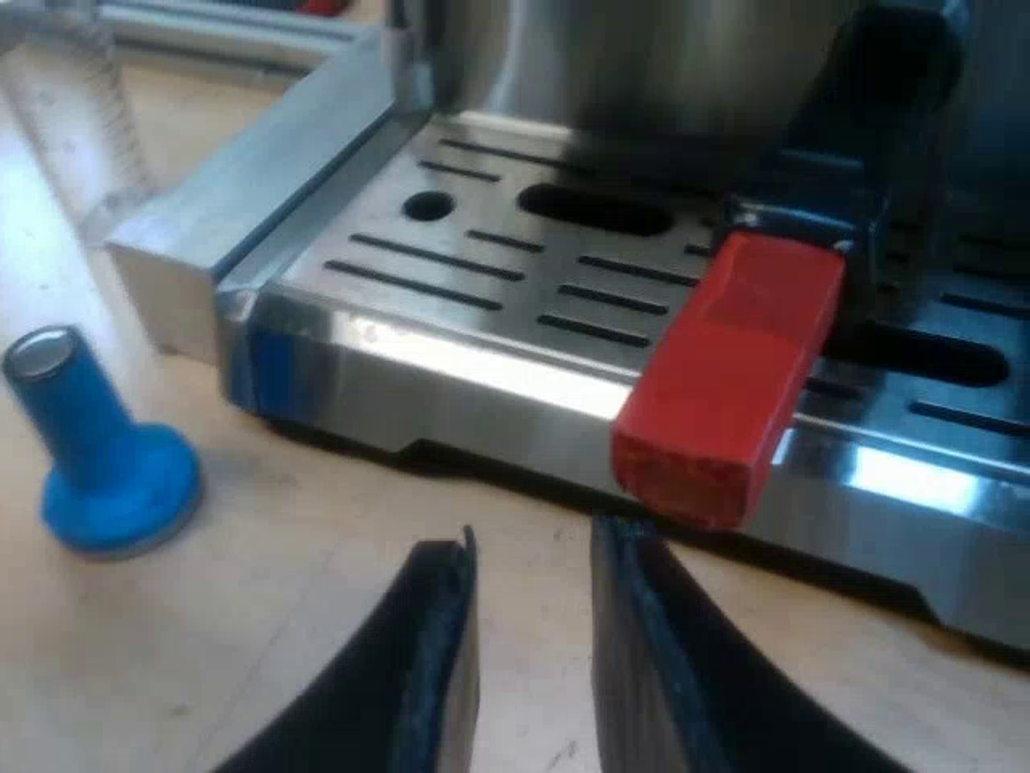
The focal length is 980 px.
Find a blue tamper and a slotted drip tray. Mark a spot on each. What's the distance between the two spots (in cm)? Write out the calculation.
Blue tamper: at (105, 459), depth ≈ 30.5 cm
Slotted drip tray: at (483, 242), depth ≈ 33.0 cm
Offset across the image ≈ 13.6 cm
Depth offset = 33.0 − 30.5 = 2.5 cm
Straight-line distance = √(offset across the image² + depth offset²) = √(13.6² + 2.5²) = 13.8 cm
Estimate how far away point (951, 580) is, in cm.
25.3
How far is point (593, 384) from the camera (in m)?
0.283
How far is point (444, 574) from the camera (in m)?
0.106
